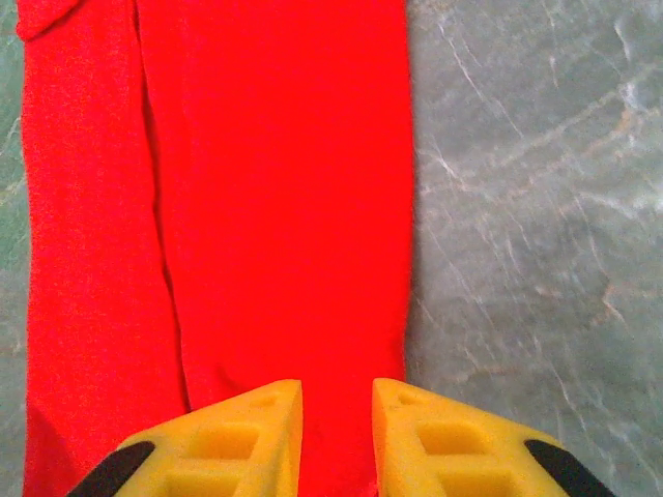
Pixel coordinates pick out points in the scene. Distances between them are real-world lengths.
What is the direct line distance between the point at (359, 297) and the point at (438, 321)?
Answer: About 0.03 metres
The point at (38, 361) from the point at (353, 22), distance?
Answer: About 0.25 metres
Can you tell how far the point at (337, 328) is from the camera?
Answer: About 0.15 metres
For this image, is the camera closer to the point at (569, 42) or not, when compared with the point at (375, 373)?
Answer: Yep
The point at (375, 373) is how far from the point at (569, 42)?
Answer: About 0.12 metres
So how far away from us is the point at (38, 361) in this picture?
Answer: About 0.23 metres
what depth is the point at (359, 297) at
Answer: About 0.15 metres
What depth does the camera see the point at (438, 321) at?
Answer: About 0.14 metres
